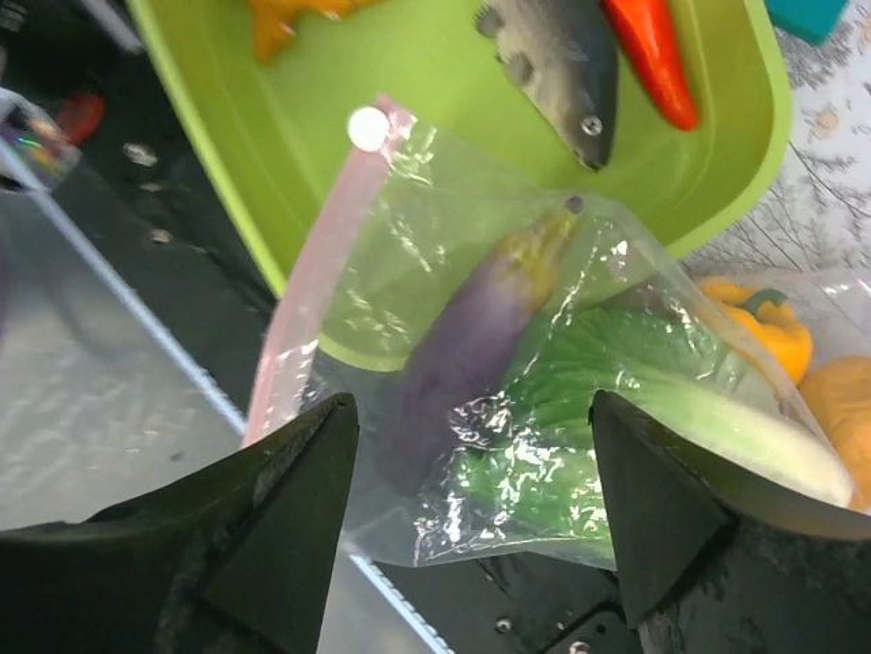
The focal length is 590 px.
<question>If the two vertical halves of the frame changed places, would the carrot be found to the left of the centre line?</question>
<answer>yes</answer>
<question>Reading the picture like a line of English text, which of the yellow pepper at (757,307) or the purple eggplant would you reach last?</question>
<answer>the yellow pepper</answer>
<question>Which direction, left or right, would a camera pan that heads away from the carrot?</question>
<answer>left</answer>
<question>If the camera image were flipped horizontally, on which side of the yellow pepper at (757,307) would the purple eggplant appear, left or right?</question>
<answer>right</answer>
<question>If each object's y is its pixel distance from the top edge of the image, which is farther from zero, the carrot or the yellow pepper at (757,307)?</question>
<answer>the yellow pepper</answer>
